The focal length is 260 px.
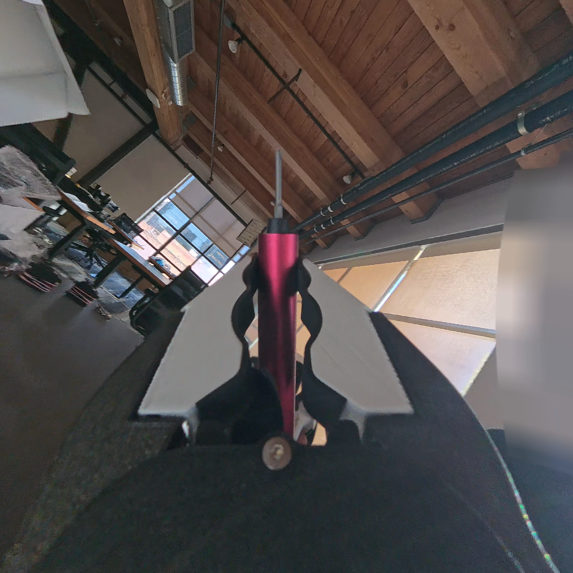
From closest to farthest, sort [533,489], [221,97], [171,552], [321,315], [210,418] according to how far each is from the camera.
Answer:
[171,552]
[210,418]
[321,315]
[533,489]
[221,97]

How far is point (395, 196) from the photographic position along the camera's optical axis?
9.784 feet

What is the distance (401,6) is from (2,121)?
8.795 feet

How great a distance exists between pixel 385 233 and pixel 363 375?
3.850 m

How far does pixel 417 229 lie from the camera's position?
297.6 cm

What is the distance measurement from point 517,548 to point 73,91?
86.0 centimetres

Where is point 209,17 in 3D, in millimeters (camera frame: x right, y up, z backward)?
(-938, 3296, -3139)

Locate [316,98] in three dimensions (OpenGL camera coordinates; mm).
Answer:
(318, 1968, -2718)

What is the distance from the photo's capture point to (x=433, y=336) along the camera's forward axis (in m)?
1.860

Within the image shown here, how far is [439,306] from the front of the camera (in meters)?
2.010

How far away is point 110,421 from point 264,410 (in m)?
0.071

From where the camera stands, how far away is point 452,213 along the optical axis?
105.58 inches

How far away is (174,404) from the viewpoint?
0.064 meters

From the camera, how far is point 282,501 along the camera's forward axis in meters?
0.046

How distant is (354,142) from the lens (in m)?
2.846

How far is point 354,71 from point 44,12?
302.9 centimetres

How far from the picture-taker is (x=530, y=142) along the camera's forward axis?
180.3 cm

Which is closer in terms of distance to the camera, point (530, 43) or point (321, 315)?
point (321, 315)

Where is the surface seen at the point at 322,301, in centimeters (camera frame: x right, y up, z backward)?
(1.4, -0.5, -10.0)

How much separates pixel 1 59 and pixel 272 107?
3.891 meters

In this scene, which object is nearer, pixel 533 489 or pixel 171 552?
pixel 171 552

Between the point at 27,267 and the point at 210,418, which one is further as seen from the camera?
the point at 27,267

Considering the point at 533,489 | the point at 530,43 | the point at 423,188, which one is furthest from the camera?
the point at 423,188
